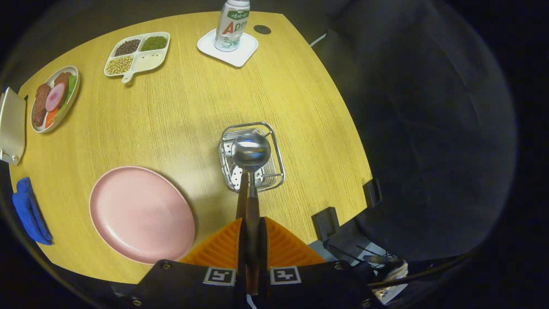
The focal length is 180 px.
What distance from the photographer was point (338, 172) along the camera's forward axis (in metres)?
0.396

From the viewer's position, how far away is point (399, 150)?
0.587m

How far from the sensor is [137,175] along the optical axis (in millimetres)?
233

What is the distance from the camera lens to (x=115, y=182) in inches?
8.38

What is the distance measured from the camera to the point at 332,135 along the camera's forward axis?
1.346ft

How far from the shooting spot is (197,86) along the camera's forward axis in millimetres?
325

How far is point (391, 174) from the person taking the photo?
25.68 inches

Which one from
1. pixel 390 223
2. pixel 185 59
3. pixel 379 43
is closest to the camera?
pixel 185 59

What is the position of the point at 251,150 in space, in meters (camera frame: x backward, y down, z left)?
(-0.151, -0.004, 0.019)

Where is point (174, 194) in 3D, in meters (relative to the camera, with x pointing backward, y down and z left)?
(-0.252, 0.076, 0.159)

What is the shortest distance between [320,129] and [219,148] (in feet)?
0.758

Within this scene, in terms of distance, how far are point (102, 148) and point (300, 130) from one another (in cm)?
41.4

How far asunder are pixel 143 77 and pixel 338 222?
581mm

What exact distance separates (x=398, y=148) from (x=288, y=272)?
71.6 centimetres

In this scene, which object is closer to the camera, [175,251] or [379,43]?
[175,251]

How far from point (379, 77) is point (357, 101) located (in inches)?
6.90

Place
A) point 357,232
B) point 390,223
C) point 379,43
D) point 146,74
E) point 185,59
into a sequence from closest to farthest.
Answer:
1. point 146,74
2. point 185,59
3. point 379,43
4. point 390,223
5. point 357,232

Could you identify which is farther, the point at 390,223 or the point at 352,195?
the point at 390,223

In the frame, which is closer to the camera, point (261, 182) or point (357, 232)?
point (261, 182)

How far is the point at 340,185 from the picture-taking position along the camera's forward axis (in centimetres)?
39.1

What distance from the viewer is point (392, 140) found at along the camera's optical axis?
60.5 centimetres

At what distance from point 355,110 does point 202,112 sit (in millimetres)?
662

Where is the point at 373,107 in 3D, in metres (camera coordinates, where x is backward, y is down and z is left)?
(-0.636, -0.215, -0.407)
